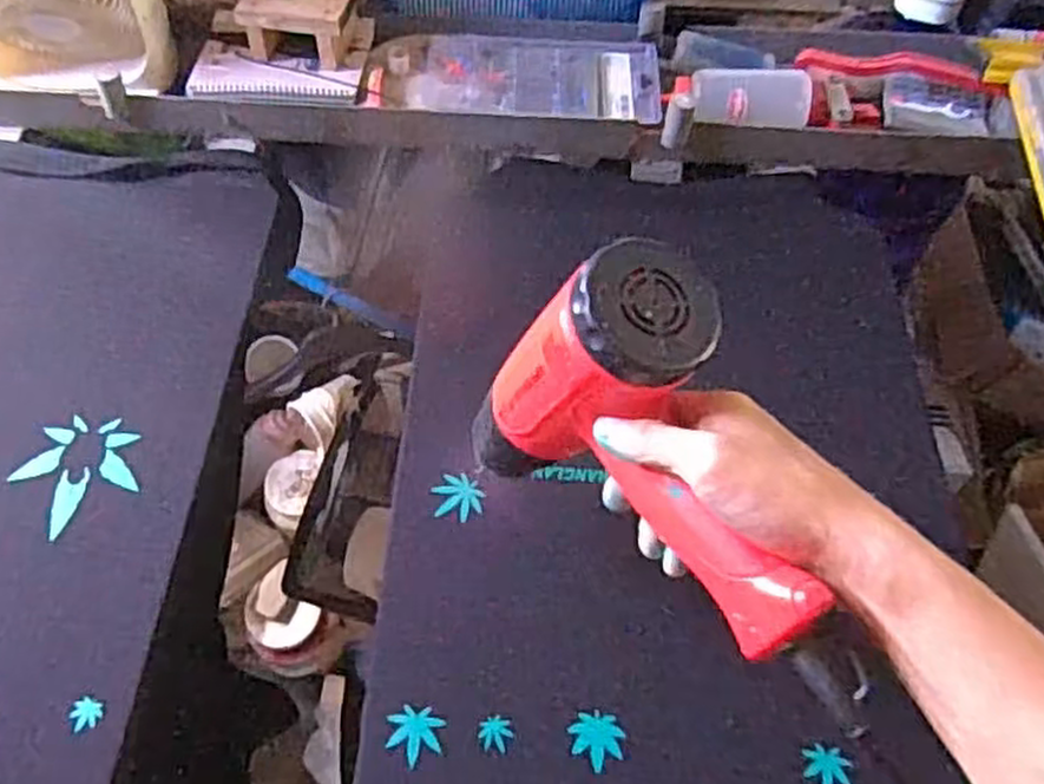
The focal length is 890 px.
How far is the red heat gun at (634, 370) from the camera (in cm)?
44.0
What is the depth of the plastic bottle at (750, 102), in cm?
88.6
